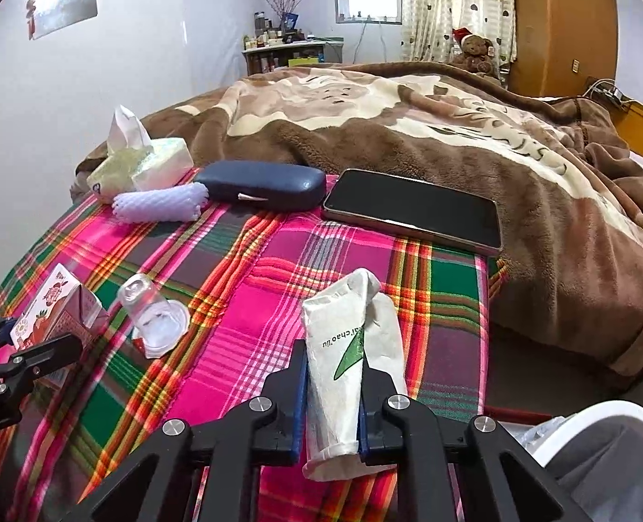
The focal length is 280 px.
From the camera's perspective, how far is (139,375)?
0.465 ft

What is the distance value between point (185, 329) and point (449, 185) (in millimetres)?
384

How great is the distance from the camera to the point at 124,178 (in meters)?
0.26

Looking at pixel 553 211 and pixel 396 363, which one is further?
pixel 553 211

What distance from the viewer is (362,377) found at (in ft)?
0.30

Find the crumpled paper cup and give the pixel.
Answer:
[344, 356]

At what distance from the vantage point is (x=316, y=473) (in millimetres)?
79

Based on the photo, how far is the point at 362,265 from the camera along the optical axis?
0.20 metres

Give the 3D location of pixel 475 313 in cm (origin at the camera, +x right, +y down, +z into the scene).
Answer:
(10.0, 3.3, 16.3)

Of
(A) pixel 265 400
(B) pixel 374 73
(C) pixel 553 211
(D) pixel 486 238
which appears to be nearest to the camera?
(A) pixel 265 400

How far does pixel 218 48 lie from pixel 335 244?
221.0 centimetres

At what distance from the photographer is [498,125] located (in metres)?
0.55

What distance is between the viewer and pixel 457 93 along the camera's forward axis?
940 mm

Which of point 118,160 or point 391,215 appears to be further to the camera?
point 118,160

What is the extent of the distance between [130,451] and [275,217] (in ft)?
0.69

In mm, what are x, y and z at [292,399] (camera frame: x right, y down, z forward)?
(-9, 43, 81)

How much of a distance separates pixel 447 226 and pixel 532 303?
11.02 inches

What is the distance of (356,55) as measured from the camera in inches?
77.05
